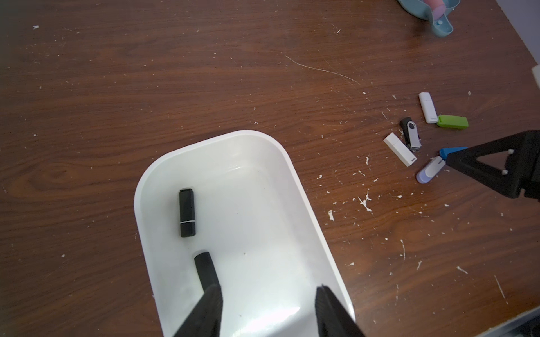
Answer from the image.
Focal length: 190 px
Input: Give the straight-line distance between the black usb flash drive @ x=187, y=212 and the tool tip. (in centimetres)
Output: Around 17.9 centimetres to the black usb flash drive @ x=187, y=212.
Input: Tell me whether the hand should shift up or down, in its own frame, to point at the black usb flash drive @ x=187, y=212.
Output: In the gripper's own frame, the vertical direction toward the black usb flash drive @ x=187, y=212 is down.
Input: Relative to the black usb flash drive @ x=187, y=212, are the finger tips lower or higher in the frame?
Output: The finger tips are lower in the frame.
